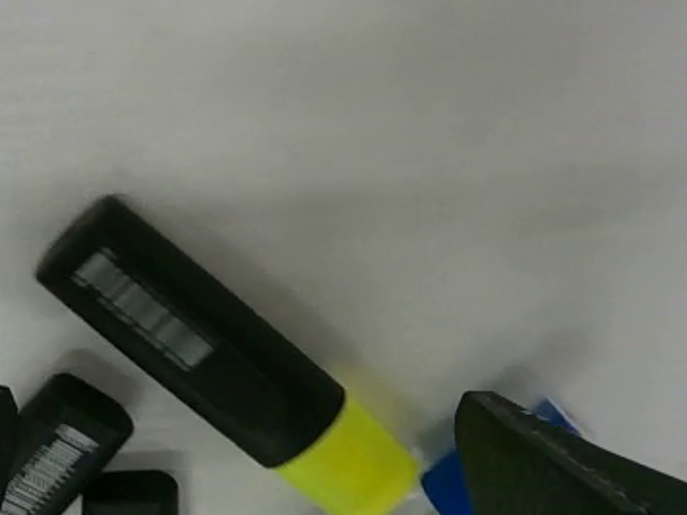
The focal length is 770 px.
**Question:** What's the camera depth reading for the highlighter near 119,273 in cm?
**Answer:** 14.8

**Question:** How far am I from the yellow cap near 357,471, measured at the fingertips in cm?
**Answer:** 4.6

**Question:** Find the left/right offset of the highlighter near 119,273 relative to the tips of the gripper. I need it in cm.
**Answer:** left by 2.2

